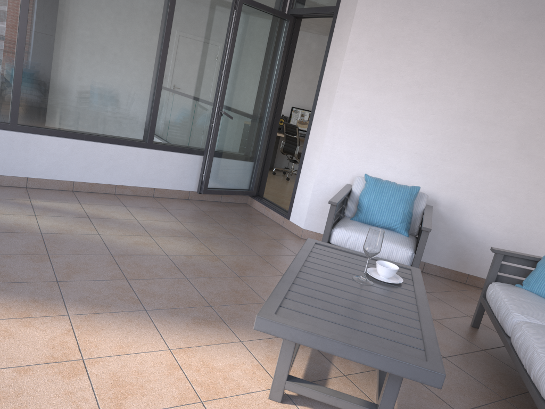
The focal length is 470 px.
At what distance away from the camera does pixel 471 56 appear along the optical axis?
13.4 ft

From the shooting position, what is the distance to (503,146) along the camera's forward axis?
4136mm

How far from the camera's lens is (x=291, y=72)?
9.22 metres

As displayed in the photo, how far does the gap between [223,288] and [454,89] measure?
8.81ft

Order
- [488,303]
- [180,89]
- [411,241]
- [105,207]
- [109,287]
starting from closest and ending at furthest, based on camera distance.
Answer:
1. [109,287]
2. [488,303]
3. [411,241]
4. [105,207]
5. [180,89]

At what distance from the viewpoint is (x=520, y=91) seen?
403cm

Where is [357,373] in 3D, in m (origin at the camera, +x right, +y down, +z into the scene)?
(0.44, 0.88, 2.46)

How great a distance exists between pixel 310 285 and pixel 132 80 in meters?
3.24

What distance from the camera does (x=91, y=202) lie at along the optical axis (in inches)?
171

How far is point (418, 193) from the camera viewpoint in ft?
13.2

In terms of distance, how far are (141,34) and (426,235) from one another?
319 centimetres

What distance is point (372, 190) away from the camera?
404cm

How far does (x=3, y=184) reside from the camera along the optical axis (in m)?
4.23

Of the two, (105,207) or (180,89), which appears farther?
(180,89)

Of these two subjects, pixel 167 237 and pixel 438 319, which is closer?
pixel 438 319

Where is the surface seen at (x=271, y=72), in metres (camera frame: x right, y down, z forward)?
(-0.01, -1.43, 5.14)

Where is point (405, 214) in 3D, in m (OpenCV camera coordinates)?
(1.11, 0.09, 3.95)

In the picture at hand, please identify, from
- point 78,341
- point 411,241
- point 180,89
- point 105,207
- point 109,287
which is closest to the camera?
point 78,341

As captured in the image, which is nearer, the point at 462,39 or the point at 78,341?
the point at 78,341

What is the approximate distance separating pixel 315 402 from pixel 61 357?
1.14m

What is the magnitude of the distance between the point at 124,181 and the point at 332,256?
2.81 m

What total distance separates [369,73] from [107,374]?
3.37 meters

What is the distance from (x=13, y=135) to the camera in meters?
4.16
